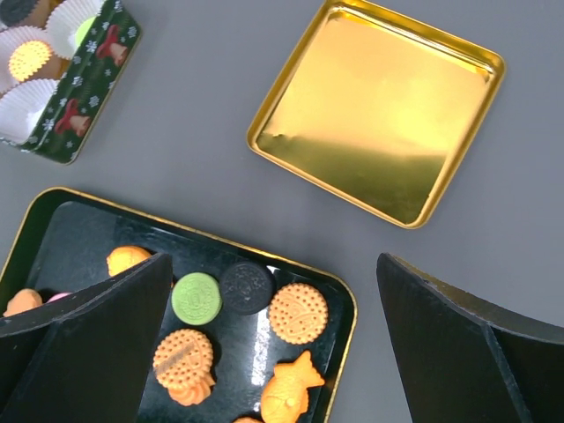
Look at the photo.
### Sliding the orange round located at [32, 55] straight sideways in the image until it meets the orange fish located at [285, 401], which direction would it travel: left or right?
right

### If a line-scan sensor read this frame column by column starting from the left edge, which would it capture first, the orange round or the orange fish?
the orange round

